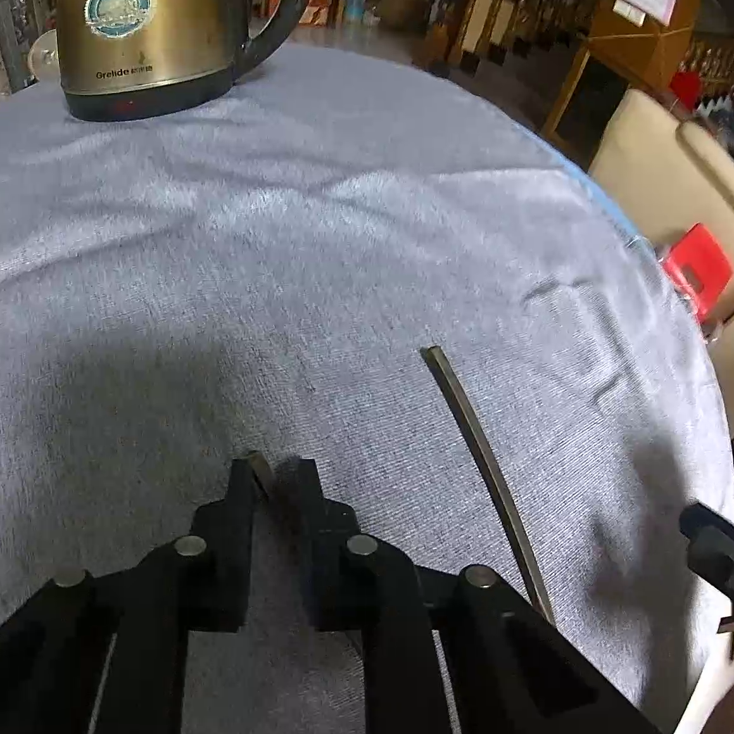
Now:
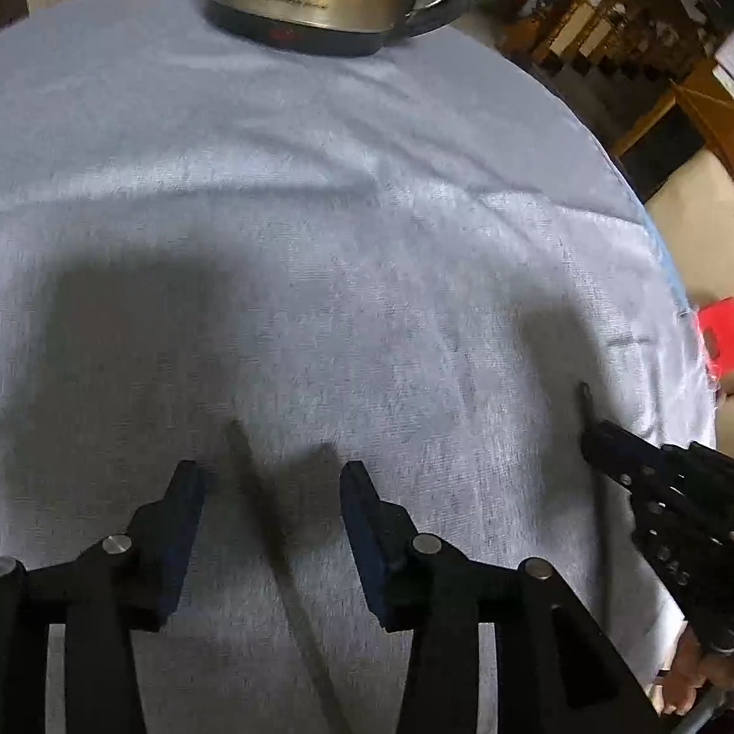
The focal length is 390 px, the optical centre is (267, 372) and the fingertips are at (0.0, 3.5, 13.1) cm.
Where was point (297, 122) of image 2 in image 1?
[125, 182]
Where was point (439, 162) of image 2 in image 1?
[273, 173]
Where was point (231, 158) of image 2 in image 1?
[59, 234]
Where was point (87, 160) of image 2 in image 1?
out of view
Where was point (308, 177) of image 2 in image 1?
[127, 230]
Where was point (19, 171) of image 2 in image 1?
out of view
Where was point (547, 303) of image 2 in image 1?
[422, 272]
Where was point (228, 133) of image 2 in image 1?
[59, 213]
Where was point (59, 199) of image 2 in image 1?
out of view
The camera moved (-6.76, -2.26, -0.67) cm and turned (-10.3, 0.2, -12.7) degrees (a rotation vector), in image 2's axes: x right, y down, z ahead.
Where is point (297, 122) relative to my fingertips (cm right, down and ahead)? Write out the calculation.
Match in image 1: (125, 182)
Lens distortion: too large to triangulate
Depth by eye ≈ 17.4 cm
Right of the camera ≈ 1.6 cm
Down from the camera ≈ -13.1 cm
Offset = (right, down, depth) - fingertips = (1.6, -13.1, 17.4) - (0.0, 3.5, 13.1) = (1.6, -16.6, 4.3) cm
If I closed now, would that point be between the fingertips? no
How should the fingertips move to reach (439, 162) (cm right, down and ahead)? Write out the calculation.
Match in image 1: (273, 173)
Lens distortion: too large to triangulate
Depth by eye ≈ 18.4 cm
Right of the camera ≈ 9.9 cm
Down from the camera ≈ -12.0 cm
Offset = (right, down, depth) - fingertips = (9.9, -12.0, 18.4) - (0.0, 3.5, 13.1) = (9.9, -15.5, 5.3) cm
If I closed now, would that point be between the fingertips? no
